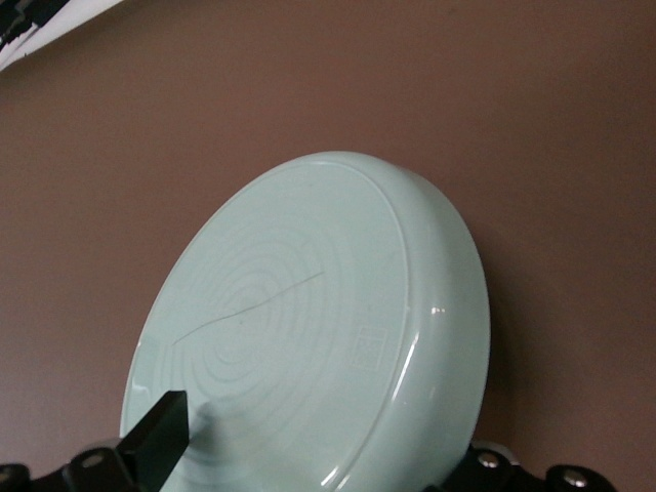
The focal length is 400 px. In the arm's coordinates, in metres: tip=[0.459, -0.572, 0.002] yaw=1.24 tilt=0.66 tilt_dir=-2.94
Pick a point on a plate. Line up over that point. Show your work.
Plate: at (318, 322)
Going straight down, the gripper lands at: (306, 400)
Offset right in the image ≈ 0.023 m
Offset up in the image ≈ 0.020 m
Image right, in the arm's axes = (cos(yaw), sin(yaw)) = (cos(1.24), sin(1.24)) = (0.325, 0.946)
Image up, in the arm's axes = (-sin(yaw), cos(yaw)) = (-0.946, 0.325)
Move = offset right × image right + offset up × image up = 0.023 × (0.325, 0.946) + 0.020 × (-0.946, 0.325) = (-0.011, 0.028) m
Target = tip + move = (0.459, -0.572) + (-0.011, 0.028) = (0.448, -0.544) m
Distance to move = √((-0.011)² + 0.028²) = 0.030 m
Lined up before the move (within 0.02 m)? 0.030 ≥ 0.02, so no
